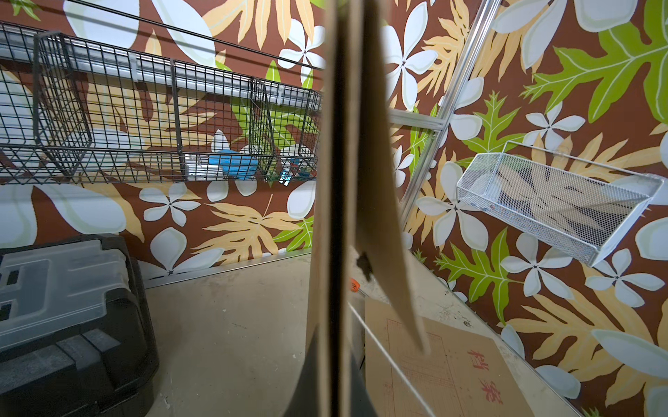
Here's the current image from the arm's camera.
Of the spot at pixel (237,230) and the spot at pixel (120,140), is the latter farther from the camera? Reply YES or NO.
NO
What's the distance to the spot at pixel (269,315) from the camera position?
roughly 48.5 cm
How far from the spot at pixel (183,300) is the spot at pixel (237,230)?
roughly 17.0 cm
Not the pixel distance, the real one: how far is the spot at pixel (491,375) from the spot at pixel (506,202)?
roughly 37.8 cm
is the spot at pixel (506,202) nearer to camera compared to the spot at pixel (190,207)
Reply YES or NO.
NO
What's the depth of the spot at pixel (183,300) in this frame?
roughly 47.0 cm
